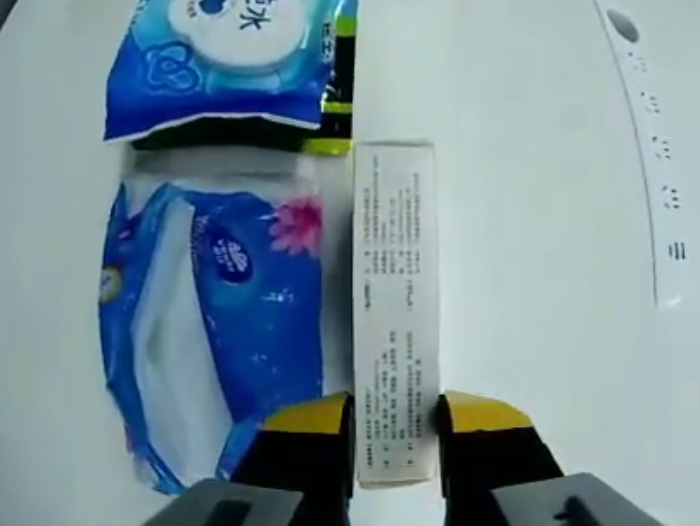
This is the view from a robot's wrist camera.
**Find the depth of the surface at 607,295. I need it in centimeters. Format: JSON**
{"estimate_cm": 18.5}

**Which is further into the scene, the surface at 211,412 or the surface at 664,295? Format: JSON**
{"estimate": "surface at 664,295"}

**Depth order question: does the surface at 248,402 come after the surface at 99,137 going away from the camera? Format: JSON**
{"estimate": false}

